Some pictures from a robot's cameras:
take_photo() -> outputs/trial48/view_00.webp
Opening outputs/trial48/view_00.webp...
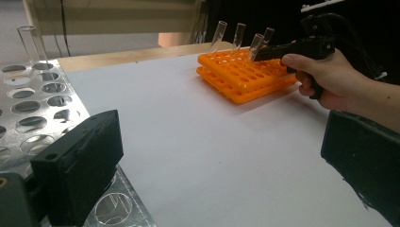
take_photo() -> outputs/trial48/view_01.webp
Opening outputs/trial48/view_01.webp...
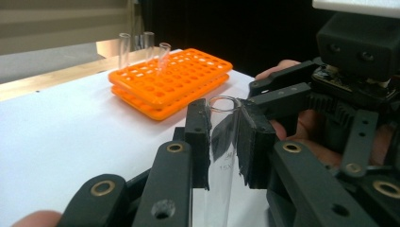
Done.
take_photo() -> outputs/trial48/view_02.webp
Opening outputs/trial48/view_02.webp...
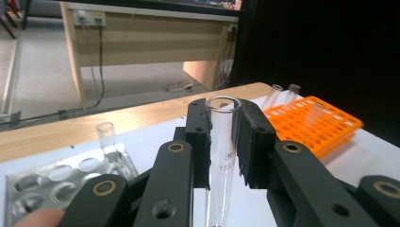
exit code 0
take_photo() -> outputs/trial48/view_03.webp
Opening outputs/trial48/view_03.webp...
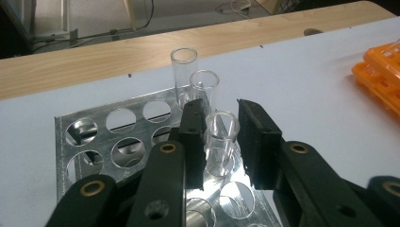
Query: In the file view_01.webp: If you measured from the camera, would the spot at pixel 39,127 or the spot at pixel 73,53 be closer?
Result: The spot at pixel 39,127 is nearer.
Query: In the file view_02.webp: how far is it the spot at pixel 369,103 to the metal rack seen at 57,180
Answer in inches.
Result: My estimate is 46.7 inches.
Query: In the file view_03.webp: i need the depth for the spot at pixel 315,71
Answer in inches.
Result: 11.5 inches, roughly.
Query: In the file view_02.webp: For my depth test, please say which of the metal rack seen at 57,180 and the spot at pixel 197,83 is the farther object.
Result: The spot at pixel 197,83 is further away.
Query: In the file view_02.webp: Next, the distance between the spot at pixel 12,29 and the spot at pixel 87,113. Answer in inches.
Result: Approximately 93.2 inches.
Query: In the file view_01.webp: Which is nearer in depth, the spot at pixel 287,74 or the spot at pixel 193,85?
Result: The spot at pixel 287,74 is the nearer one.
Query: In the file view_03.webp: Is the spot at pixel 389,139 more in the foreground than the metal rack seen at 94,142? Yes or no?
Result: no
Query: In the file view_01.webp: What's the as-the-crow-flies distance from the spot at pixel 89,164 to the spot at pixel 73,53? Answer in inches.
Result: Around 90.3 inches.
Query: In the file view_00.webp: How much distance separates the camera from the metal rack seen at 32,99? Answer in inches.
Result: Looks like 6.9 inches.
